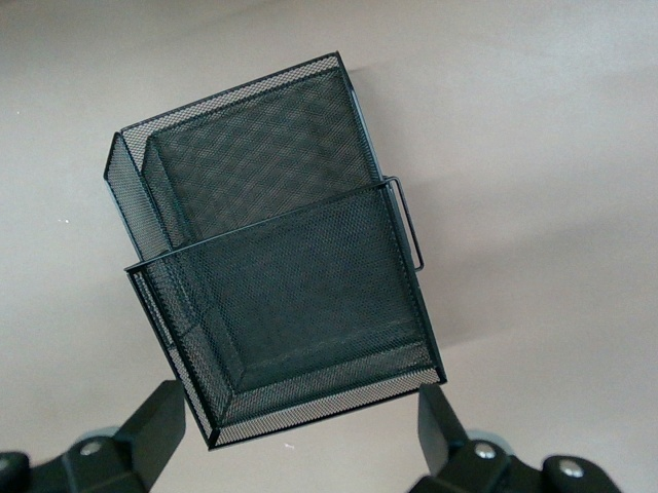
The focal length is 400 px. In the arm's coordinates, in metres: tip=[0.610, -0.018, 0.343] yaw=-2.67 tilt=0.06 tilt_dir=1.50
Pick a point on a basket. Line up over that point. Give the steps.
Basket: at (275, 282)
Going straight down, the gripper lands at: (329, 250)
Error right in the image ≈ -0.069 m
Error up in the image ≈ -0.041 m
Image right, in the arm's axes = (cos(yaw), sin(yaw)) = (cos(-2.67), sin(-2.67)) = (-0.891, -0.454)
Image up, in the arm's axes = (-sin(yaw), cos(yaw)) = (0.454, -0.891)
Move = error right · image right + error up · image up = -0.069 · (-0.891, -0.454) + (-0.041) · (0.454, -0.891) = (0.043, 0.068) m
Goal = tip + move = (0.610, -0.018) + (0.043, 0.068) = (0.653, 0.050) m
Distance to move = √(0.043² + 0.068²) = 0.080 m
Lined up before moving (within 0.02 m)? 0.080 ≥ 0.02, so no
